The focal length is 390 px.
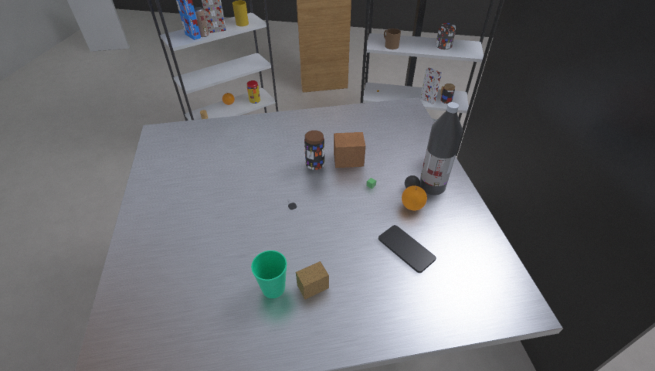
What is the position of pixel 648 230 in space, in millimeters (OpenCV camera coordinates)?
(812, 114, 981)

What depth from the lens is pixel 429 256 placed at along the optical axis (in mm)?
1077

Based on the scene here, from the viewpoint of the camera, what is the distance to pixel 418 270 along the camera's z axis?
1.04 metres

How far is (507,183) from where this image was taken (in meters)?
1.57

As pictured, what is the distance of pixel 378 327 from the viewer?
0.94 m

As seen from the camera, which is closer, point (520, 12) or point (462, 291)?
point (462, 291)

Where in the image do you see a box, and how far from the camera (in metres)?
(312, 280), 0.961 metres

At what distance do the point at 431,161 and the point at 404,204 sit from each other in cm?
15.4

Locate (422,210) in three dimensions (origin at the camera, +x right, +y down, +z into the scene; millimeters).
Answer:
(297, 78, 1208)

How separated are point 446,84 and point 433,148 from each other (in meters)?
1.25

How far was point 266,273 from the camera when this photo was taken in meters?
1.01

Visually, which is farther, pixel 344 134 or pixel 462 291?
pixel 344 134

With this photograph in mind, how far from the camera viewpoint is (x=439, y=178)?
1204 mm

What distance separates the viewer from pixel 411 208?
1177 mm

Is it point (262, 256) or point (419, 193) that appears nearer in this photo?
point (262, 256)

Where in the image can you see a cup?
(270, 270)

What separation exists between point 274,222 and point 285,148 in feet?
1.16

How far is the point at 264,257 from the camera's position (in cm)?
98.0

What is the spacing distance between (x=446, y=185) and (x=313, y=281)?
56.0 cm

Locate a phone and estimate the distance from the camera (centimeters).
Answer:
[407, 249], 109.4 centimeters
